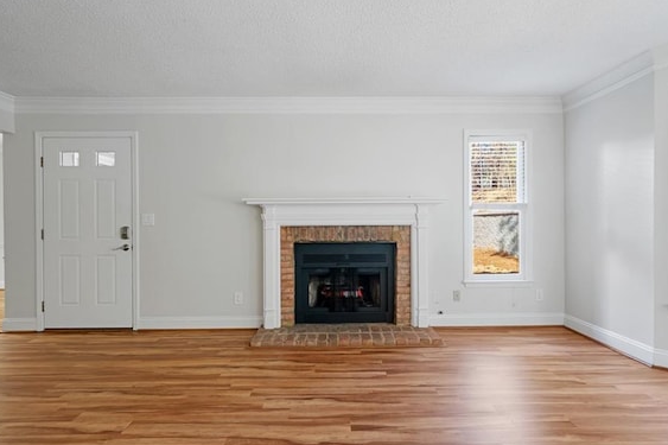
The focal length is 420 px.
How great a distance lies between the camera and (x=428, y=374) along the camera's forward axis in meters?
3.21

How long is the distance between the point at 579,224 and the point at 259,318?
3.59 meters

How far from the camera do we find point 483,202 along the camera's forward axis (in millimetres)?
4695

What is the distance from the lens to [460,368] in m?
3.33

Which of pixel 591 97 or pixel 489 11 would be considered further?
pixel 591 97

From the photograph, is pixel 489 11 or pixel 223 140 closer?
pixel 489 11

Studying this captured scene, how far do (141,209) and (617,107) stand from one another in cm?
488

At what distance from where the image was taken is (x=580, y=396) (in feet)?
9.09

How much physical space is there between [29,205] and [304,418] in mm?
4103

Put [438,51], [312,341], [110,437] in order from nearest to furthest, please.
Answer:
[110,437], [438,51], [312,341]

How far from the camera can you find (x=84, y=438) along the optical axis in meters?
2.33

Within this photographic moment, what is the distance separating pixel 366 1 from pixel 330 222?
2.39 m

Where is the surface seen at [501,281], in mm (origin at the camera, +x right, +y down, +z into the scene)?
(1882, 669, 4660)

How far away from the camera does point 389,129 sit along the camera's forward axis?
15.4 feet

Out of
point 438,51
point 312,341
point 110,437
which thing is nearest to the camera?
point 110,437

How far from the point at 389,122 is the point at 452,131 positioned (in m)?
0.71

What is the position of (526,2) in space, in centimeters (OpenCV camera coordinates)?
(118, -134, 256)

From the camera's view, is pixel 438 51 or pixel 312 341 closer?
pixel 438 51

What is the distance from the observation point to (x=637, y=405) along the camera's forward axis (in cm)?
264

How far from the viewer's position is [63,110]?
4688mm

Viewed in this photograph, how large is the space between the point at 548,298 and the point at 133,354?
4336 millimetres

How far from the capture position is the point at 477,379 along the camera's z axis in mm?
3101

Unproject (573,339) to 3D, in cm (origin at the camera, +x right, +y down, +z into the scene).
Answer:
(238, 117, 409)
